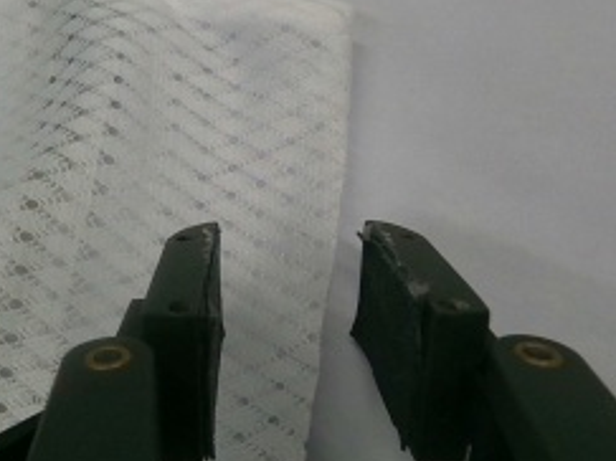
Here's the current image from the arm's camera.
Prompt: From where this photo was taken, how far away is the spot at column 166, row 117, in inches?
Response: That's 5.4 in.

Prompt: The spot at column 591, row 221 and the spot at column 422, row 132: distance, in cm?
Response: My estimate is 3.9 cm.

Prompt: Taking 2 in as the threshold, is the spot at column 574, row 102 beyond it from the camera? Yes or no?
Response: yes

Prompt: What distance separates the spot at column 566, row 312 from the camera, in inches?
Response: I'd say 4.3 in.

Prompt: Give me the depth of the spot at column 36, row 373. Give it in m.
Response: Close to 0.110 m.

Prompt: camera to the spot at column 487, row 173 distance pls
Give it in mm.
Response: 122 mm.

